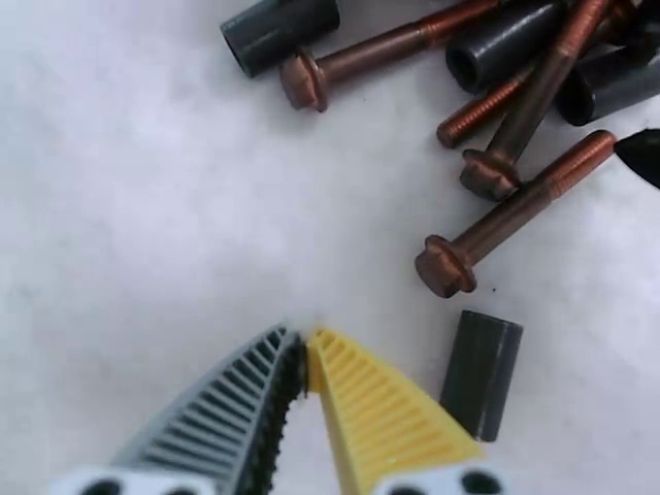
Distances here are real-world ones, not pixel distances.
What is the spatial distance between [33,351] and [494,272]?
0.490 feet

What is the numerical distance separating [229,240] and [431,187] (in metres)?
0.069

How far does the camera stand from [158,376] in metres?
0.147

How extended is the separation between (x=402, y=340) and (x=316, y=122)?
77 mm

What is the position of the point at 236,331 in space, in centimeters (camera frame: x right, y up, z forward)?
(-3.0, -2.6, 14.8)

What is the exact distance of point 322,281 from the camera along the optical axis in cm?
15.0

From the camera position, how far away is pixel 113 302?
5.95 inches

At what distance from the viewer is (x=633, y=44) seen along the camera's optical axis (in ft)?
0.480

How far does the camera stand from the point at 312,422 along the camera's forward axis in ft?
0.470

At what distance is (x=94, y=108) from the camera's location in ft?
0.524

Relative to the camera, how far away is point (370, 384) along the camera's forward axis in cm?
10.4

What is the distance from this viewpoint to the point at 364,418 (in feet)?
0.308

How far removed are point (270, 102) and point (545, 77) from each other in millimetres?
87

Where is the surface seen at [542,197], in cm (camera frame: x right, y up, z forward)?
(6.6, 1.6, 14.5)

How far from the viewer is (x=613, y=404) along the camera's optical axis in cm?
14.2

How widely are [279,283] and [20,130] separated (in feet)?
0.342

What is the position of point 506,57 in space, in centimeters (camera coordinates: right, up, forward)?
(5.5, 6.1, 14.7)

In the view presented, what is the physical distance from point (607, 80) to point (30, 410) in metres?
0.208
